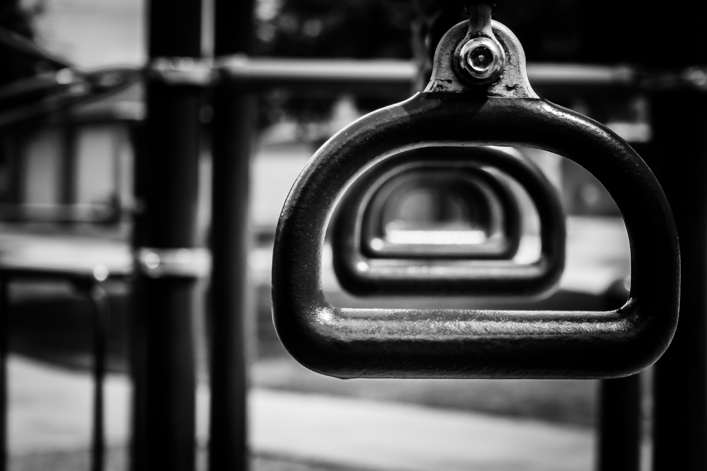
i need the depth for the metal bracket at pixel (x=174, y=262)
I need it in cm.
About 220.2 cm.
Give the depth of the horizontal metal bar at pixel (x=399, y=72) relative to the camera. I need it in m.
Estimated at 2.271 m.
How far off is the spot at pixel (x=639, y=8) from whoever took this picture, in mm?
About 2141 mm from the camera.
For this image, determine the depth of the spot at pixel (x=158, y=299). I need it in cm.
The camera is 221.8 cm from the spot at pixel (x=158, y=299).
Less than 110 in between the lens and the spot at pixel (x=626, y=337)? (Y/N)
Y
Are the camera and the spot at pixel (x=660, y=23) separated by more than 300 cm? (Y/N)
N
